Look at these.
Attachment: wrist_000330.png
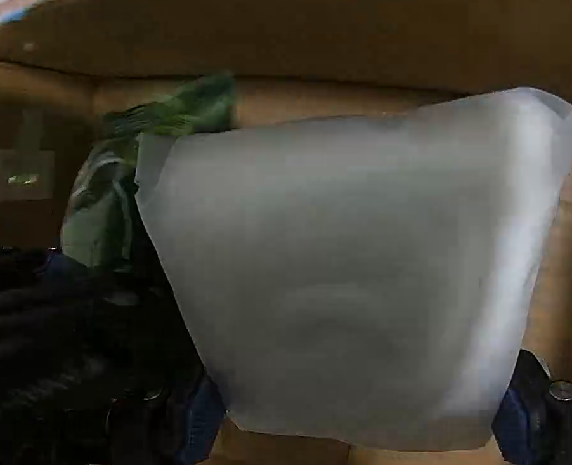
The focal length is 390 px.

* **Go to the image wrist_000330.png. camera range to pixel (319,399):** 9.0 centimetres
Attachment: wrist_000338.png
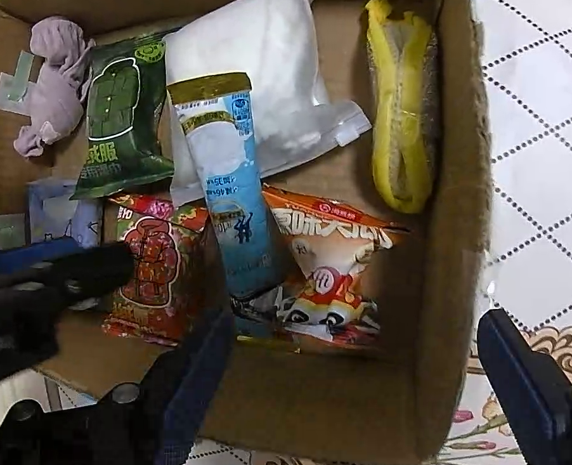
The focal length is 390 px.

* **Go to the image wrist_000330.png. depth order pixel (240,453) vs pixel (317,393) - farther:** pixel (240,453)
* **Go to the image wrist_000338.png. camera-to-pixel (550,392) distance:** 6.5 centimetres
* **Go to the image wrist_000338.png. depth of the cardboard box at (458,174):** 13.7 centimetres
